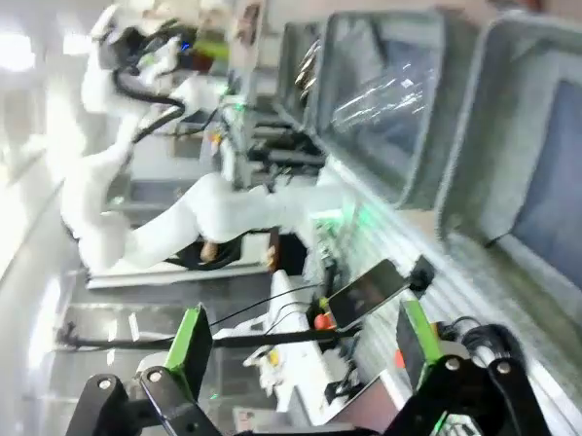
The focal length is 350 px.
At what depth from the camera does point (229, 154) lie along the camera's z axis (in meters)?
2.270

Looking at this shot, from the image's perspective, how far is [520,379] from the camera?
87 mm

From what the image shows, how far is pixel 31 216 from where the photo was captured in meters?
2.433

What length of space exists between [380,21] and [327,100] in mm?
161

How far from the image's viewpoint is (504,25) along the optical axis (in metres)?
0.213

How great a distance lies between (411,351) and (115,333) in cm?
380.7

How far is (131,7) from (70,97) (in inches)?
76.34

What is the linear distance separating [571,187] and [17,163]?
313.5cm

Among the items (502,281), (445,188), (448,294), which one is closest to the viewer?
(502,281)

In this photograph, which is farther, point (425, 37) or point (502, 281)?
point (425, 37)

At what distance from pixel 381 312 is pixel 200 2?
516.7 cm

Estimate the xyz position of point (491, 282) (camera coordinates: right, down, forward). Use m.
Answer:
(0.167, 0.054, 0.255)

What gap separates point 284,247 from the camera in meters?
1.954

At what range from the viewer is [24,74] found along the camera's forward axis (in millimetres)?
2112

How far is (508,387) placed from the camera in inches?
3.33

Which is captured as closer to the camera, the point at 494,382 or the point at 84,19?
the point at 494,382

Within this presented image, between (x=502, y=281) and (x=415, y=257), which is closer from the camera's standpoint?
(x=502, y=281)

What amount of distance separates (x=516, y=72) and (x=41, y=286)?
135.66 inches

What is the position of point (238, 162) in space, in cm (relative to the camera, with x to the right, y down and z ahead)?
(-33.1, -35.6, 219.5)

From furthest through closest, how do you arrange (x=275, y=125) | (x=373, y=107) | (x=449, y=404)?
1. (x=275, y=125)
2. (x=373, y=107)
3. (x=449, y=404)

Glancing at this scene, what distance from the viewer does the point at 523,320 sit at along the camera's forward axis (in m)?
0.216

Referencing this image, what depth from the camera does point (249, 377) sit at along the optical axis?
3344mm

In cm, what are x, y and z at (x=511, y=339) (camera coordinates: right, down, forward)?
(33.7, 18.5, 43.9)
